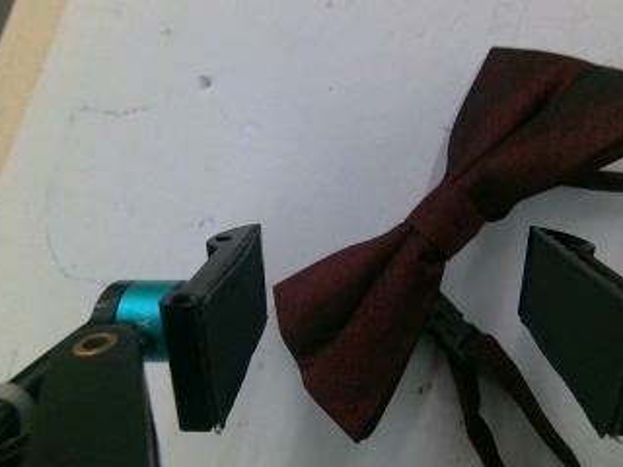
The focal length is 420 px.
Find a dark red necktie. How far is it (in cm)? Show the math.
Position in the image: (559, 113)
Edge pixels: (302, 371), (604, 68)
Span in pixels = √((604 - 302)² + (371 - 68)²) = 428 px
Actual span ≈ 11.9 cm
Depth = focal length · actual span / span in pixels = 420 · 11.9 / 428 = 11.7 cm
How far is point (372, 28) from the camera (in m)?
0.16
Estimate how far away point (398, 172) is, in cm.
14.7
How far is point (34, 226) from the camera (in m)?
0.19
